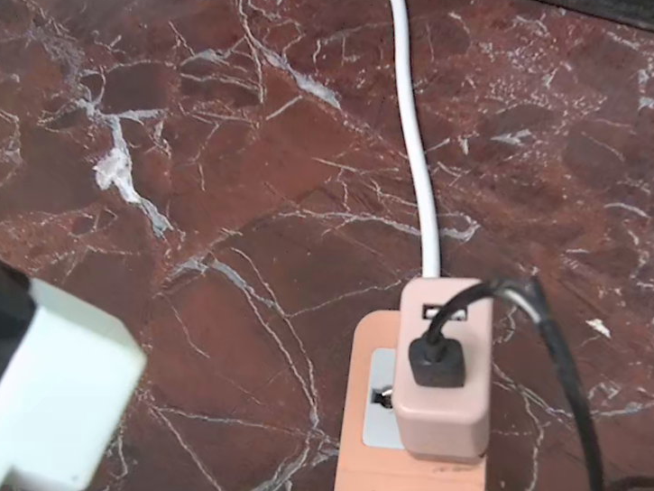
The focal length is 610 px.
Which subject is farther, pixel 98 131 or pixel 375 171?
pixel 98 131

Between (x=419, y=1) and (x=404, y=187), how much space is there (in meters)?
0.113

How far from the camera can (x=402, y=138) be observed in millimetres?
301

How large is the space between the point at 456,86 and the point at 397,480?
191mm

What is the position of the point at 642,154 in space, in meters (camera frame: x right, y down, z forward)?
(0.137, -0.035, 0.265)

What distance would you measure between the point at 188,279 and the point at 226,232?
0.092 ft

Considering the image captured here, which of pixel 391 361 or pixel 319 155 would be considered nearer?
pixel 391 361

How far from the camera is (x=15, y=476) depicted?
10.2 cm

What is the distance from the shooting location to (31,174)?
35.0cm

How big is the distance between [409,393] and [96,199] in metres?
0.229

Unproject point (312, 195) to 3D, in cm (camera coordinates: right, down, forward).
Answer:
(-0.6, -2.0, 29.6)

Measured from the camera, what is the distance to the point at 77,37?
0.400 metres

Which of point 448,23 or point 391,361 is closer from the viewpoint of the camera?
point 391,361

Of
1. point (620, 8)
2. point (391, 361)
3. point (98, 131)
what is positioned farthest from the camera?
point (98, 131)

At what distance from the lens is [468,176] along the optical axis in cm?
28.1

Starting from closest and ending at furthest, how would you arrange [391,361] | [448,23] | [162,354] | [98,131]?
[391,361]
[162,354]
[448,23]
[98,131]

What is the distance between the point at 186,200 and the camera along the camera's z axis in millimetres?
313

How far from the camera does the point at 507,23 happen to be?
322 mm

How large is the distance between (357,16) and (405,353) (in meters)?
0.234

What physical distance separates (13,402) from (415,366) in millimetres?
87

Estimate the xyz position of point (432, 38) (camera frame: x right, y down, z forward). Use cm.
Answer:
(5.5, -9.7, 32.9)

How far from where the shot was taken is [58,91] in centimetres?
37.9

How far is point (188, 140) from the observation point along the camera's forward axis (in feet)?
1.095
